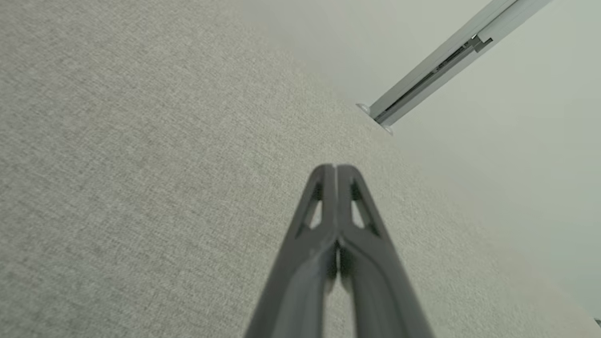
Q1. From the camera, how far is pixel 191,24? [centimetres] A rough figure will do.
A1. Approx. 31 cm.

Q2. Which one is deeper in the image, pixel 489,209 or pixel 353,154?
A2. Pixel 489,209.

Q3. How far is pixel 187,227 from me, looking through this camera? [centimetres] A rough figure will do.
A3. Approx. 20 cm.

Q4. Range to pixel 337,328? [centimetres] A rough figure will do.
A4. Approx. 22 cm.

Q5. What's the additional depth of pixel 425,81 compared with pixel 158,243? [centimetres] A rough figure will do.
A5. Approx. 59 cm.

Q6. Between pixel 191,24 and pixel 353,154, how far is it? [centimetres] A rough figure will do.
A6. Approx. 17 cm.

